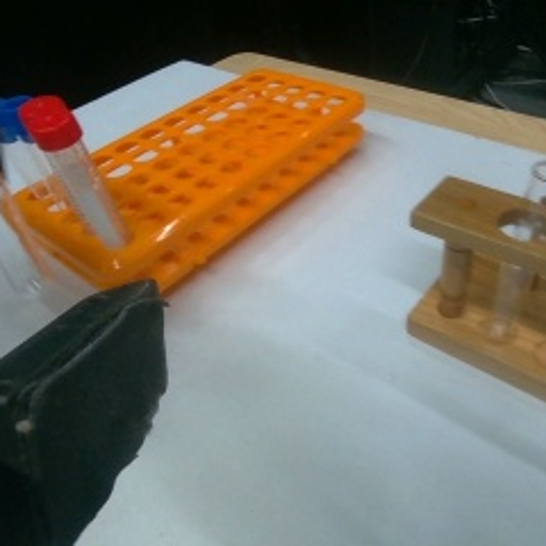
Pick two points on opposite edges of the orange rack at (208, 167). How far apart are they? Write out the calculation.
Actual size ≈ 24.1 cm
Opposite edges: (59, 258), (360, 96)
Size in the image = √((360 - 59)² + (258 - 96)²) = 342 px
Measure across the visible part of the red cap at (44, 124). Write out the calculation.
Actual size ≈ 2.0 cm
Opposite edges: (30, 132), (71, 112)
Size in the image = √((71 - 30)² + (132 - 112)²) = 46 px
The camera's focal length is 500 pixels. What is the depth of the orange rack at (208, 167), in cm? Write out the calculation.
Distance from the camera = focal length × actual size / size in the image = 500 × 24.1 / 342 = 35.2 cm
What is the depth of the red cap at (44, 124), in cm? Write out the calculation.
Distance from the camera = focal length × actual size / size in the image = 500 × 2.0 / 46 = 21.7 cm
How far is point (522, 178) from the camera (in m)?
0.375
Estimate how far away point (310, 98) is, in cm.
39.8
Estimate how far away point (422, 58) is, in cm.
153.8
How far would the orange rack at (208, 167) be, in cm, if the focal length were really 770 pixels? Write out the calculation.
Distance from the camera = focal length × actual size / size in the image = 770 × 24.1 / 342 = 54.3 cm
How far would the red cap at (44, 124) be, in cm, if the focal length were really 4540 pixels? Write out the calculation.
Distance from the camera = focal length × actual size / size in the image = 4540 × 2.0 / 46 = 197.4 cm
